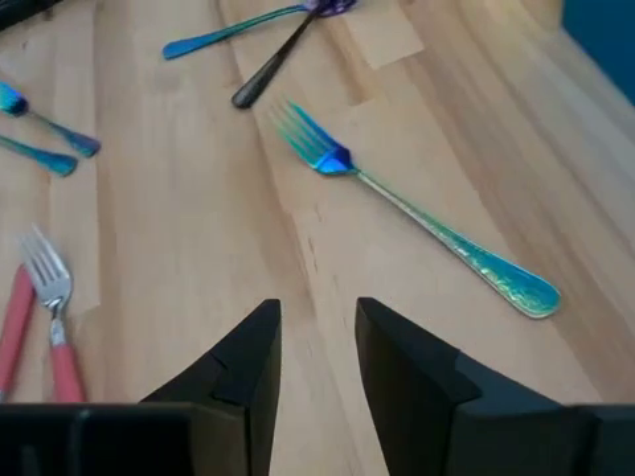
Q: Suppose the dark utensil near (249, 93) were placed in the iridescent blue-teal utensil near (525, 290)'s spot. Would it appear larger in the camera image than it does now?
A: Yes
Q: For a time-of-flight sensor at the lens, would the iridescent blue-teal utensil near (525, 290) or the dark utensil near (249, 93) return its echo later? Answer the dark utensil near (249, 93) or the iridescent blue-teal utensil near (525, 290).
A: The dark utensil
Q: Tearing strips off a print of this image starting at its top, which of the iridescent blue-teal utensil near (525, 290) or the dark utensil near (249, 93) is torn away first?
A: The dark utensil
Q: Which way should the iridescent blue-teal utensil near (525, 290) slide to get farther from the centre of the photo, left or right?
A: Right
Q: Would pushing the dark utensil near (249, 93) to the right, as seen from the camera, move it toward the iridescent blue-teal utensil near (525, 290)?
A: Yes
